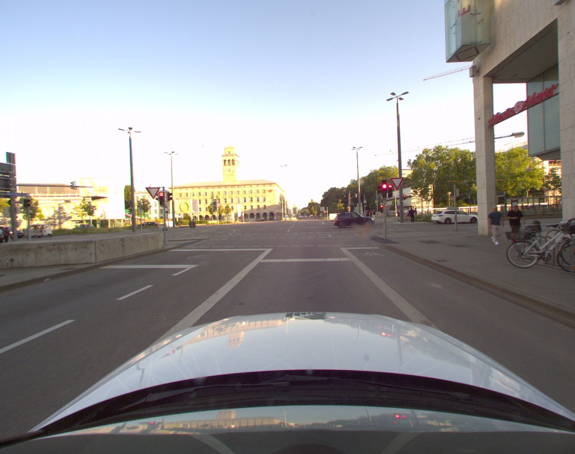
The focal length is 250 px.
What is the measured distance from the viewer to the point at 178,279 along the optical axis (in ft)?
21.9

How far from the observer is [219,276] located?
271 inches

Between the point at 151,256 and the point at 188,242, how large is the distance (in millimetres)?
6114

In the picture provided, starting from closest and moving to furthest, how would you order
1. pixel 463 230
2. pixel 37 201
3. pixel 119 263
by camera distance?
pixel 119 263, pixel 463 230, pixel 37 201

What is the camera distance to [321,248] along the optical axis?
1204 centimetres

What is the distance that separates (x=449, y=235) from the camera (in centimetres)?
1510

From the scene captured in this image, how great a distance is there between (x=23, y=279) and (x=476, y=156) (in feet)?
66.9

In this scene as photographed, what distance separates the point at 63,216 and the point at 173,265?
81.3 m

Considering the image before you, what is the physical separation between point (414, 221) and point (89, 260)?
29862mm

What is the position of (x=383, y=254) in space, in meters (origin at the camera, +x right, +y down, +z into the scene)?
(3.75, 1.06, 9.56)

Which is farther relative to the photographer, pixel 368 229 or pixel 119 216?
pixel 119 216

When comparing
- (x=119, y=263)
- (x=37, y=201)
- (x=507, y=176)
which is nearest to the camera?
(x=119, y=263)

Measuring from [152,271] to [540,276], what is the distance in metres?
9.91

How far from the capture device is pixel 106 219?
234 feet

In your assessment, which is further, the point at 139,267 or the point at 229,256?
the point at 229,256

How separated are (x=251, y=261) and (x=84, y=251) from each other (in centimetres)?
546

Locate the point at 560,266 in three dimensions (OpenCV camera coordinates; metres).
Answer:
(6.73, 0.97, 5.81)

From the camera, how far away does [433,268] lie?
7.03m

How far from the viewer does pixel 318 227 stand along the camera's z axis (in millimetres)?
27621

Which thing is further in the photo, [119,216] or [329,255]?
[119,216]

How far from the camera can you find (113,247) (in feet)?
31.6

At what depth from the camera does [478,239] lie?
41.3ft

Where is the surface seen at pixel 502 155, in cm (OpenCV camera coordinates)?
(5760, -1892, 6307)
